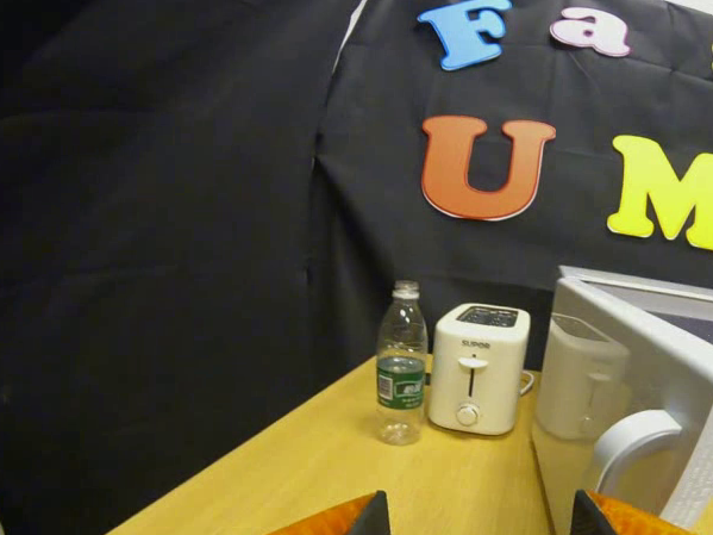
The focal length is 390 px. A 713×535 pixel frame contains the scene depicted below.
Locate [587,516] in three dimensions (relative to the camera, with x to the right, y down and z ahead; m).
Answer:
(0.074, 0.099, 0.087)

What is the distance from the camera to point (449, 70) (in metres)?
0.83

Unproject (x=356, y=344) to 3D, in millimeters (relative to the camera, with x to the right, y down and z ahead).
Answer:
(-4, 207, 901)

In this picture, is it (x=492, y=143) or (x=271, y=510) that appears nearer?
(x=271, y=510)

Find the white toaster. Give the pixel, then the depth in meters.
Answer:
(477, 384), 0.414 meters

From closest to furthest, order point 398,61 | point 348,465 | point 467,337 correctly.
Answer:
point 348,465, point 467,337, point 398,61

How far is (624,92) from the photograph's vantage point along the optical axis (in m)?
0.69

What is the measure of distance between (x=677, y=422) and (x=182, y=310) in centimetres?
76.0

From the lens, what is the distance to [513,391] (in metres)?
0.41

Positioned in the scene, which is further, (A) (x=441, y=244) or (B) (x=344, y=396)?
(A) (x=441, y=244)

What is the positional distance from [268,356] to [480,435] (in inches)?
21.73

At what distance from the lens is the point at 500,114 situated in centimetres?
79.2

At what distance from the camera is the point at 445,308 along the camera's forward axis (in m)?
0.82

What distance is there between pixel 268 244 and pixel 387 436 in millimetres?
548

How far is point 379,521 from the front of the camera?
117 mm

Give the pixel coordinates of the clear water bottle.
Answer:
(401, 379)

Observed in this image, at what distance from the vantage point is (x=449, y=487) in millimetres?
318

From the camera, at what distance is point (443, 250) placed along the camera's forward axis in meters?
0.82

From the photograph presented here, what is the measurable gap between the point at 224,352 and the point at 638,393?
30.12 inches
